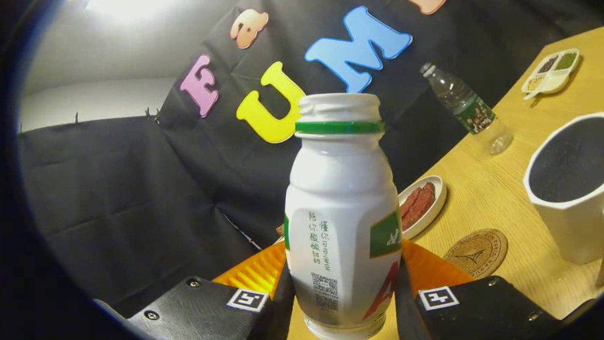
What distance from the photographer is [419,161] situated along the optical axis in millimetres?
657

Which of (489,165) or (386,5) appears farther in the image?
(386,5)

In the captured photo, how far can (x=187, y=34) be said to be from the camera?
3.689ft

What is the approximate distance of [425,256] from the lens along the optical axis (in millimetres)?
97

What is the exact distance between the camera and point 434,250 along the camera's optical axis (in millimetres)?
218

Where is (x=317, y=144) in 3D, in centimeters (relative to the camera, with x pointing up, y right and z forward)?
(1.1, 0.6, 8.2)

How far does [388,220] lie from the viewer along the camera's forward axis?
0.268ft

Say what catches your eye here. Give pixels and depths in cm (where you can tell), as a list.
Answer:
- cup (577, 185)
- bottle (342, 215): 7.8 cm

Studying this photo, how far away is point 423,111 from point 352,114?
2.252 feet

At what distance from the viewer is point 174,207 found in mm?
875

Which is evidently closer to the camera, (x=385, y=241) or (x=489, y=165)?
(x=385, y=241)

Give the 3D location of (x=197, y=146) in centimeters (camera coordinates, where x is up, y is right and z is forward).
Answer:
(11.3, -51.1, 99.8)

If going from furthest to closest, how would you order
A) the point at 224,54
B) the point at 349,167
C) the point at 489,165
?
1. the point at 224,54
2. the point at 489,165
3. the point at 349,167

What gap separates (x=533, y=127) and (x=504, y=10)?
801 mm

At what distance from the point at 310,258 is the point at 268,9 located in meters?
1.16

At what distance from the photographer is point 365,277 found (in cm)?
8.4

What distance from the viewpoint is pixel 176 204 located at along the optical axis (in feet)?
2.91

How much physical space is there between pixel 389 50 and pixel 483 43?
38.3cm
